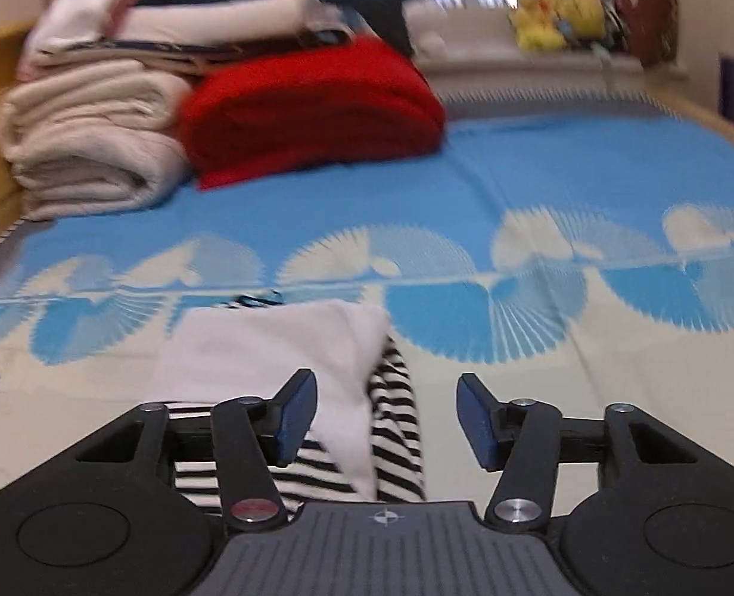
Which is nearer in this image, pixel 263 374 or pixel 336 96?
pixel 263 374

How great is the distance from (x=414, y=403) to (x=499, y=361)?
0.110 meters

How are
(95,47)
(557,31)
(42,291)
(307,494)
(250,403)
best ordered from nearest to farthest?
(250,403) → (307,494) → (42,291) → (95,47) → (557,31)

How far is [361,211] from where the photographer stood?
75.3cm

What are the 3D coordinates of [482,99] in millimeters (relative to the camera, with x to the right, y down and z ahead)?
(348, -599, 1229)

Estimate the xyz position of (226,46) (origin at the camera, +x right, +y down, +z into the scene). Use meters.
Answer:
(-0.320, -0.553, 0.847)

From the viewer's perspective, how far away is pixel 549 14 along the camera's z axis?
1196 millimetres

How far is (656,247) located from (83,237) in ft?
3.610

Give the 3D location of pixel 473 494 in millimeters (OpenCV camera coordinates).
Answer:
(83, 157, 324)

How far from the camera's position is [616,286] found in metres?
0.498

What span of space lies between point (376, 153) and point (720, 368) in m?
0.767

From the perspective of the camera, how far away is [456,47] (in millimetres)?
1316

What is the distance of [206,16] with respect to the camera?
819 millimetres

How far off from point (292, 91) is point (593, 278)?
64.6cm

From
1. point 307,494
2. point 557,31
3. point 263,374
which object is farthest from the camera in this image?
point 557,31

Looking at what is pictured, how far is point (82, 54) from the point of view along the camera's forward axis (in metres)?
0.786

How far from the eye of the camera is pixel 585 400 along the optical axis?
375 millimetres

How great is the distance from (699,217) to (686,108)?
71.9 centimetres

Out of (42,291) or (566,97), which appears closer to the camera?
(42,291)

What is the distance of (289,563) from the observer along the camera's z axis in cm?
4.8

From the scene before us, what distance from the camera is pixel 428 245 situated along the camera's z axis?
63.8 cm

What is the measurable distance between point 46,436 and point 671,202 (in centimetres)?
100.4

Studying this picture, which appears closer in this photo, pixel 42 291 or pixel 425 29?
pixel 42 291
